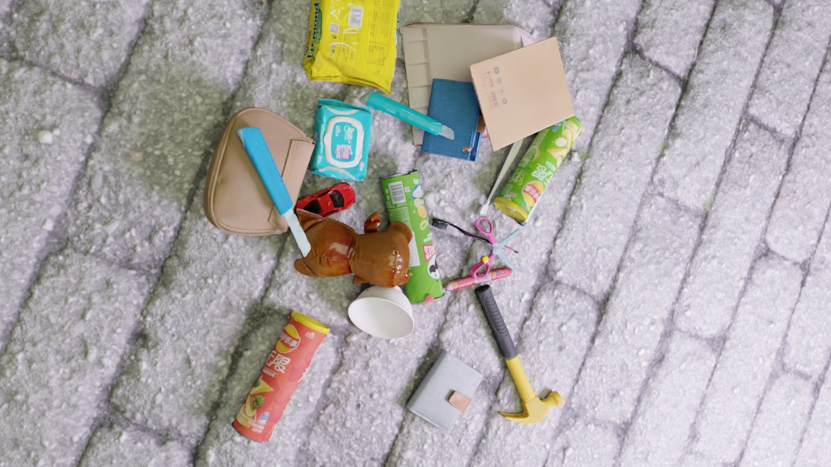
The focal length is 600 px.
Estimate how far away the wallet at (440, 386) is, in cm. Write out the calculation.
Edges: (464, 363), (425, 421)
Actual size ≈ 13.1 cm
Size in pixels = √((464 − 425)² + (421 − 363)²) = 70 px
Distance = focal length × actual size ÷ size in pixels = 600 × 13.1 ÷ 70 = 112.3 cm
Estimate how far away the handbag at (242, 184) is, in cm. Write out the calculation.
Edges: (276, 113), (236, 234)
Actual size ≈ 20.6 cm
Size in pixels = √((276 − 236)² + (234 − 113)²) = 127 px
Distance = focal length × actual size ÷ size in pixels = 600 × 20.6 ÷ 127 = 97.3 cm
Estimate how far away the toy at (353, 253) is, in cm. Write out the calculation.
Edges: (294, 262), (409, 267)
Actual size ≈ 19.4 cm
Size in pixels = √((409 − 294)² + (267 − 262)²) = 115 px
Distance = focal length × actual size ÷ size in pixels = 600 × 19.4 ÷ 115 = 101.2 cm
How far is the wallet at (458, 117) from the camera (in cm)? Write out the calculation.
Edges: (461, 81), (449, 156)
Actual size ≈ 13.4 cm
Size in pixels = √((461 − 449)² + (156 − 81)²) = 76 px
Distance = focal length × actual size ÷ size in pixels = 600 × 13.4 ÷ 76 = 105.8 cm
